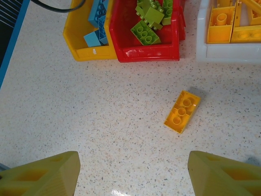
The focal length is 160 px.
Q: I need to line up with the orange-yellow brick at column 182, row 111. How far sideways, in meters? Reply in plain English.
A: The side-to-side move that centers the gripper on the orange-yellow brick at column 182, row 111 is 0.079 meters to the right.
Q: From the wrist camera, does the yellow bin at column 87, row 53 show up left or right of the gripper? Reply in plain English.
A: To grasp the yellow bin at column 87, row 53, the jaws have to slide left.
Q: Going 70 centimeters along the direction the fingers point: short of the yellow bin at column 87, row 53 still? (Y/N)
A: N
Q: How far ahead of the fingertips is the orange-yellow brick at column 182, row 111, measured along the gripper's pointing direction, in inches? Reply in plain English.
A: The forward offset of the orange-yellow brick at column 182, row 111 from the gripper's fingertips along the tool axis is 5.9 inches.
